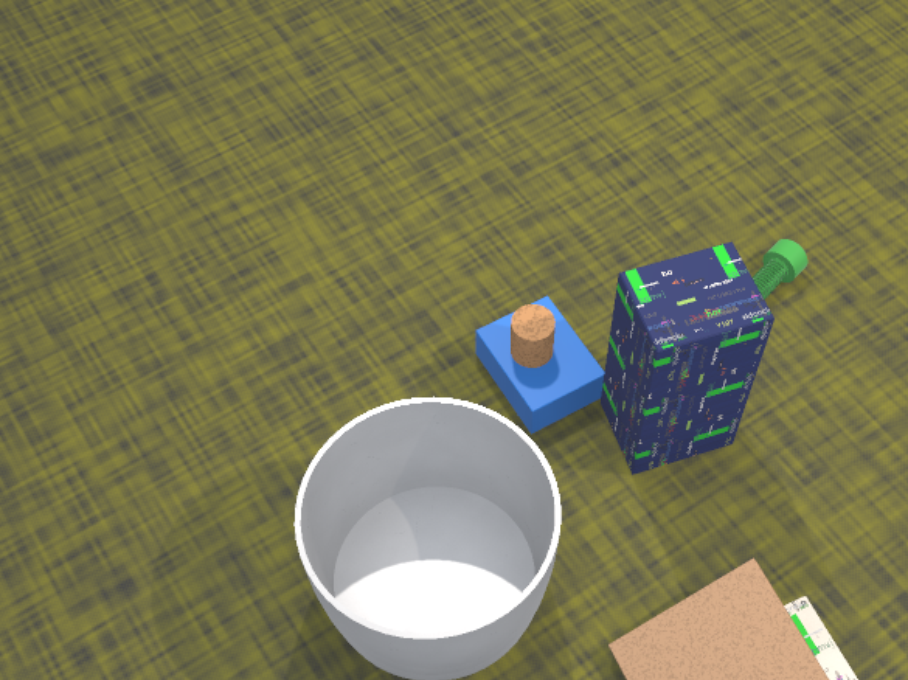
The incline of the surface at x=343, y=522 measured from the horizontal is 81 deg.
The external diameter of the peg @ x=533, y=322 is 26mm.
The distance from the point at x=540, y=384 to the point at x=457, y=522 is 97mm.
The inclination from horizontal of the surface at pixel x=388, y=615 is 0 deg.
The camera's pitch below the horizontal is 56 deg.
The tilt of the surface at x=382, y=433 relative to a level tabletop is 87 deg.
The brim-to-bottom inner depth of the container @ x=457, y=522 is 84mm.
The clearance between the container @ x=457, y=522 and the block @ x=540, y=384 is 46mm.
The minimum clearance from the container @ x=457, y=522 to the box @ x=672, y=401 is 66mm.
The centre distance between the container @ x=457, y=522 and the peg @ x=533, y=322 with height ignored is 149mm.
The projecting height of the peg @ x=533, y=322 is 30mm.
